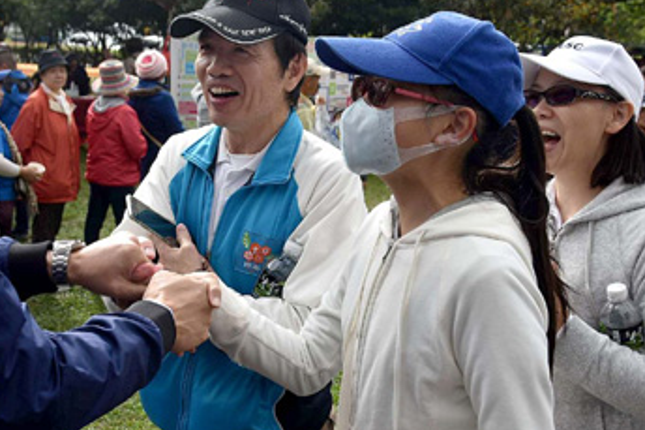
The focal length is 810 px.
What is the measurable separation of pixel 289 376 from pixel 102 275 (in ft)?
1.78

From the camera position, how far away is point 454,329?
5.25 feet

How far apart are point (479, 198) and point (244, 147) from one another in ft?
3.07

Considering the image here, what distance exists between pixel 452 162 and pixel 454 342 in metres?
0.40

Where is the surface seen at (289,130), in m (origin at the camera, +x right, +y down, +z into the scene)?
(-0.10, -0.26, 2.45)

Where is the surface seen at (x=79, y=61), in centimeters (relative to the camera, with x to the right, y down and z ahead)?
(-521, -330, 1689)

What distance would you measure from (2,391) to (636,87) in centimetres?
190

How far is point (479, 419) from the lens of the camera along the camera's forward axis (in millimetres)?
1575

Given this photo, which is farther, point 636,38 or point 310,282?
point 636,38

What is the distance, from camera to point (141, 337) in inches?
59.2

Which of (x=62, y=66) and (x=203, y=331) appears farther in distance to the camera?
(x=62, y=66)

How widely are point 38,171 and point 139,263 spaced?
5469 mm

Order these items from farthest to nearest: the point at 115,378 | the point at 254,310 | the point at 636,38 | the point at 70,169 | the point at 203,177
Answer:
the point at 636,38 → the point at 70,169 → the point at 203,177 → the point at 254,310 → the point at 115,378

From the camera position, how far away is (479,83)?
167 cm

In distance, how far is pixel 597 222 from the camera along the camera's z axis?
2277 millimetres

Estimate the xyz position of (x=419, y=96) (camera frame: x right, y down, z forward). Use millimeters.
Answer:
(198, -245, 1697)

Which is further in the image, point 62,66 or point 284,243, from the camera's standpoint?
point 62,66

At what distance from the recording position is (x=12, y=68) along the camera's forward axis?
11823mm

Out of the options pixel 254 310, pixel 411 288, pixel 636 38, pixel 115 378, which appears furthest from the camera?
pixel 636 38

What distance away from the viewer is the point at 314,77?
9.67 m

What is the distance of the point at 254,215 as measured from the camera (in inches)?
92.2

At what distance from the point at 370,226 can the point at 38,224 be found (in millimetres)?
7138

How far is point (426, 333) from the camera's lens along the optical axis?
164 centimetres
